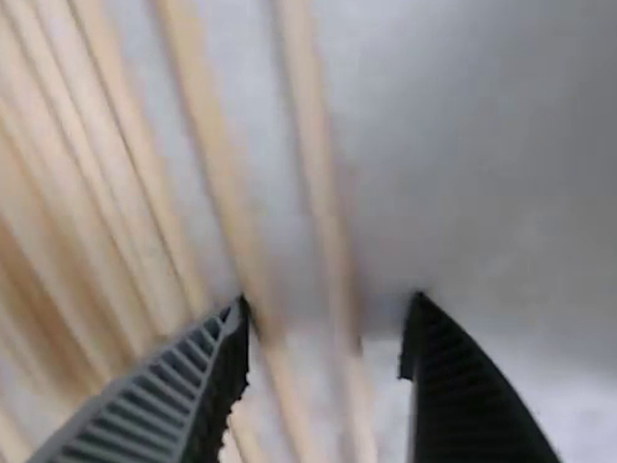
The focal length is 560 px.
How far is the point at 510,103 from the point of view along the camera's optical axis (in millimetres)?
113

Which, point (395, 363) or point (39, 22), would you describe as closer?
point (39, 22)

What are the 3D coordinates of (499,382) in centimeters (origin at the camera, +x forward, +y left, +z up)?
(9.8, -3.2, -2.5)

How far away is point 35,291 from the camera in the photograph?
0.126m

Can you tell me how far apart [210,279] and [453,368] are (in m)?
0.056

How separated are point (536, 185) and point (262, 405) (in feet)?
0.279

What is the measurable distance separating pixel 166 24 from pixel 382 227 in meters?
0.061

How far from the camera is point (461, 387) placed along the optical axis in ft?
0.325

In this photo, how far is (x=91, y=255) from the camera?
12.3 centimetres

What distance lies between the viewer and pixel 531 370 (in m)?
0.145

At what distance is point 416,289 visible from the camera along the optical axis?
132 mm

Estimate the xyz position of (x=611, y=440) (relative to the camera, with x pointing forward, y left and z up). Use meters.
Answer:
(0.157, -0.080, -0.055)

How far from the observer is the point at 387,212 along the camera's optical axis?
123 millimetres

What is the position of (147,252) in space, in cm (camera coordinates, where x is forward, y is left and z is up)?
(12.4, 3.6, -0.5)

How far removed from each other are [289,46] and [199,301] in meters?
0.061

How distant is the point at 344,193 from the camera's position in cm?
12.0

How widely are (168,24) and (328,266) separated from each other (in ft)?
0.202

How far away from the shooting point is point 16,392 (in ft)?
0.454

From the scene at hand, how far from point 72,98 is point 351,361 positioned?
0.292 feet

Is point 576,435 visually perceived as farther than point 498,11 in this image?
Yes
